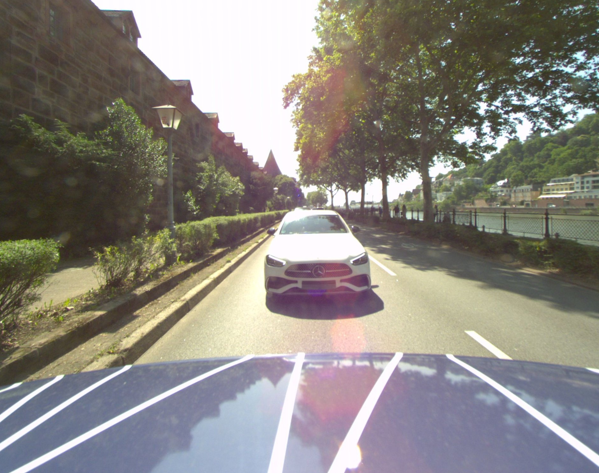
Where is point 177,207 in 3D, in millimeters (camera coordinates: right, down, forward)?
(-6698, -1653, 15913)

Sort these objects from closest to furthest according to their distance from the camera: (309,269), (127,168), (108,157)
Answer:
(309,269)
(108,157)
(127,168)

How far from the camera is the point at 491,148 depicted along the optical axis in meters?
23.7

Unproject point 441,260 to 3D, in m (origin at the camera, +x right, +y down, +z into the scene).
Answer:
(4.49, 0.72, 9.20)

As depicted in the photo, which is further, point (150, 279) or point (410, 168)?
point (410, 168)

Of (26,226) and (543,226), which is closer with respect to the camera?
(26,226)

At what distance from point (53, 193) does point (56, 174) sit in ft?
1.67

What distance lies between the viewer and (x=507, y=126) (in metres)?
18.5

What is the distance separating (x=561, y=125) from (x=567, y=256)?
14.7m

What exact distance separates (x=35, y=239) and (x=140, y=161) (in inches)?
147

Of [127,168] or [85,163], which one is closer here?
[85,163]

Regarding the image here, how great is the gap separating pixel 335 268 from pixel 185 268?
366 cm

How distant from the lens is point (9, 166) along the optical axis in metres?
6.64

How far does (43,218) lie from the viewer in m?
7.16

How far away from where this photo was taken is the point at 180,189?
1604 centimetres

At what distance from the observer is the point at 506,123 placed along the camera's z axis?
1818 cm

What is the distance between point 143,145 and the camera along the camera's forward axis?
1022cm

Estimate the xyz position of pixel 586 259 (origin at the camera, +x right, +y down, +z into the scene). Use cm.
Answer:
(615, 49, 621)

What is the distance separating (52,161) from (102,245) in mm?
5184

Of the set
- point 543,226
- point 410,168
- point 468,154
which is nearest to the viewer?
point 543,226

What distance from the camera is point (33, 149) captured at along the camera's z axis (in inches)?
269

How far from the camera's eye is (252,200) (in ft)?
134

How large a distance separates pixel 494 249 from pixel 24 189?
12.9 m
